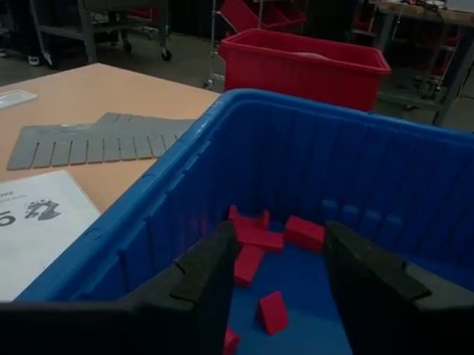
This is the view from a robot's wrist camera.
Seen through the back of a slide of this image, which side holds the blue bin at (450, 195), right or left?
left

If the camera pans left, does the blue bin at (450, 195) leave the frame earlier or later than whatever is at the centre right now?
earlier

